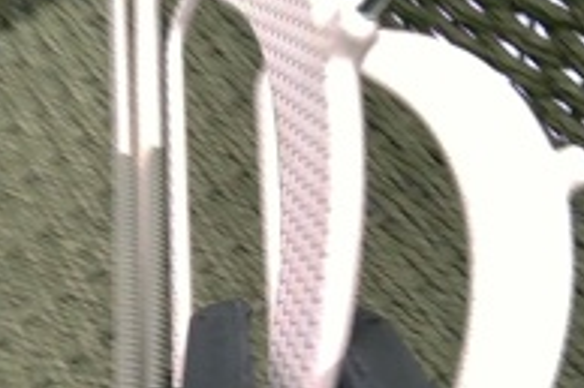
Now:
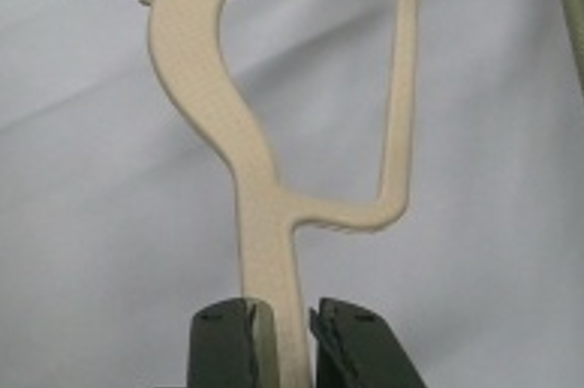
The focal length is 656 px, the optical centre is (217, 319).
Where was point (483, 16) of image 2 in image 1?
out of view
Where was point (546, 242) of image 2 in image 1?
out of view
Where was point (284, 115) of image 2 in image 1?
out of view
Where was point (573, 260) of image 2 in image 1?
out of view
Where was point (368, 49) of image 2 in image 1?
out of view
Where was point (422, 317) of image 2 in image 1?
out of view
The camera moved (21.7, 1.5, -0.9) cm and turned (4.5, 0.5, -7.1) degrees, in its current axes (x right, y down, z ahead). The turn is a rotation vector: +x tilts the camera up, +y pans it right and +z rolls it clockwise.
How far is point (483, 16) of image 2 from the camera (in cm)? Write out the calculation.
In image 1: out of view, so can't triangulate
Depth by eye: about 24.1 cm
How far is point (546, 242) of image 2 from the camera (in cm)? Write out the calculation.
In image 1: out of view, so can't triangulate
Depth by eye: about 19.0 cm
